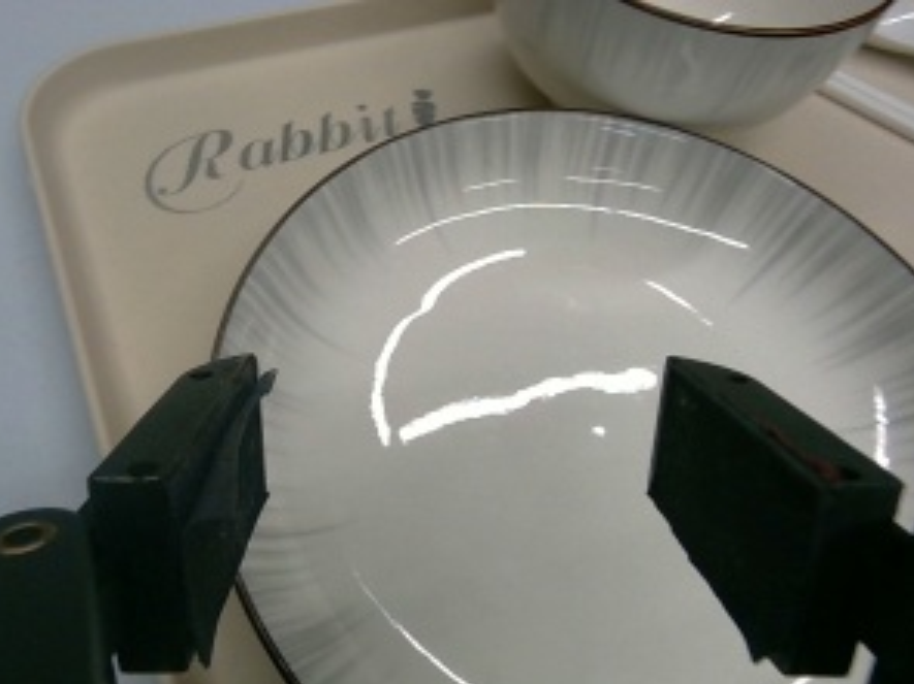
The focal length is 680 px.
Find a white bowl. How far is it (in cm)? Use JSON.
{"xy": [707, 63], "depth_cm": 16.3}
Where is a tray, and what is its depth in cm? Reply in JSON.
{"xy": [190, 125], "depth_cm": 22.0}
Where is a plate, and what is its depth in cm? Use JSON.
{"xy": [540, 249], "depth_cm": 20.4}
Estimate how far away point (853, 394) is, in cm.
18.7
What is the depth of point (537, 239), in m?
0.20
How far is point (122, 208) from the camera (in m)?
0.20
